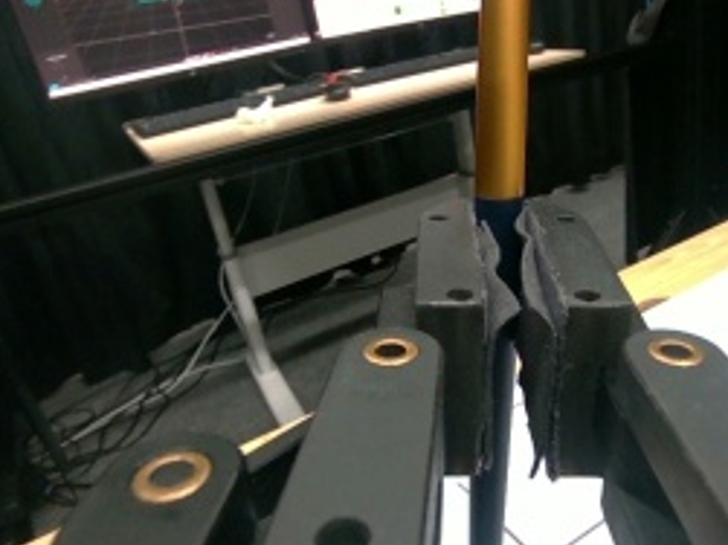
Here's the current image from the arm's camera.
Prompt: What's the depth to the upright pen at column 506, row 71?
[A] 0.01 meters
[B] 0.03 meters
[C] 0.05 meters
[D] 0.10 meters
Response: D

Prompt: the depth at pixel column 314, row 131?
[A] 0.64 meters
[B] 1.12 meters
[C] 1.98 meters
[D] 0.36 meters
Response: B

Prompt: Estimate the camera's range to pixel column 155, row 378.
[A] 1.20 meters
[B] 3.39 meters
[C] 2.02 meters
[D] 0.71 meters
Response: C

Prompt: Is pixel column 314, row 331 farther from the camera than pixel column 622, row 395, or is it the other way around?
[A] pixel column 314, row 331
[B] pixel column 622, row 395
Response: A

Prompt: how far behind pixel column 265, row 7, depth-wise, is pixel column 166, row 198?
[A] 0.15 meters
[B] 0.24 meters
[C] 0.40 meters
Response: C

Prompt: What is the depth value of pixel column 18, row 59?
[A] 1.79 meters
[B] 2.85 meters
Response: A

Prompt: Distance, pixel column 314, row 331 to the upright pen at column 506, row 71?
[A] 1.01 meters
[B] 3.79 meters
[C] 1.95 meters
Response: C

